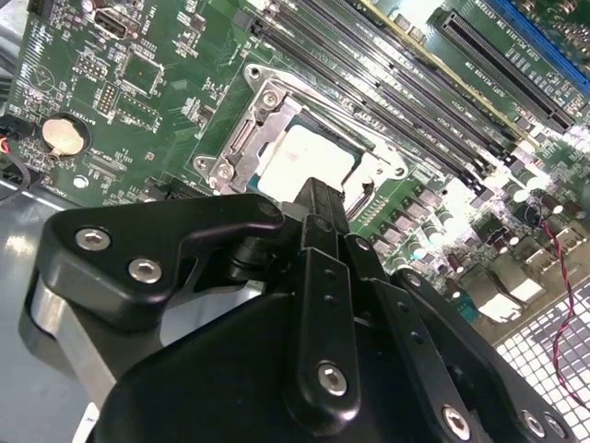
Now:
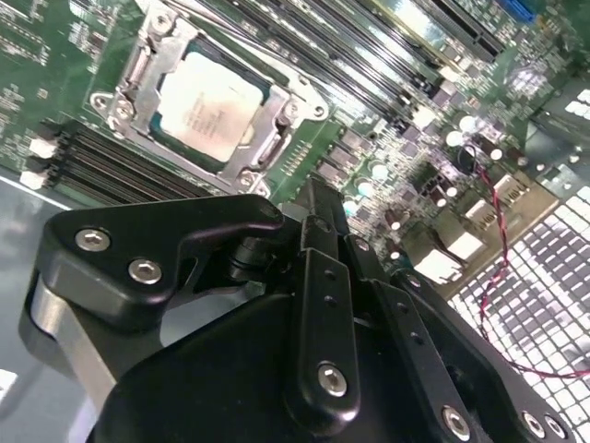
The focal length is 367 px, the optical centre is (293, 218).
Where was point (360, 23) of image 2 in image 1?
[445, 98]
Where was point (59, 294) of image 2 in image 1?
on the gripper
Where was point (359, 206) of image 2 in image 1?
[425, 251]
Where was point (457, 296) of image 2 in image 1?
[518, 335]
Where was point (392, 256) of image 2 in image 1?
[454, 295]
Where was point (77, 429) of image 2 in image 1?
out of view
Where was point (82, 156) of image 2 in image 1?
hidden
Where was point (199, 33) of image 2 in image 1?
[303, 108]
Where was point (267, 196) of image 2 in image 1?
hidden
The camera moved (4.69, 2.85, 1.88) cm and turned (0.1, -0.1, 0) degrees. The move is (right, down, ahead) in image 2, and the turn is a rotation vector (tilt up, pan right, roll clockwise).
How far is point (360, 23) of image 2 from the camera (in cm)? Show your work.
In image 1: (445, 98)
Lens distortion: small
With the camera's turn undone = (445, 98) rotated by (-0.1, 0.1, 0) degrees = (446, 99)
Parallax in x = 446 - 360 = 86 px
Pixels from centre = 446 - 293 = 153 px
Depth = (focal length * move right - pixels from centre * move ahead) / parallax = (367 * 4.69 - 153 * 1.88) / 86 = (1721.23 - 287.64) / 86 = 1433.59 / 86 = 16.7 cm
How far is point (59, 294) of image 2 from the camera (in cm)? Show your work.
In image 1: it moves with the camera, so can't triangulate
Depth by eye ≈ 7.0 cm
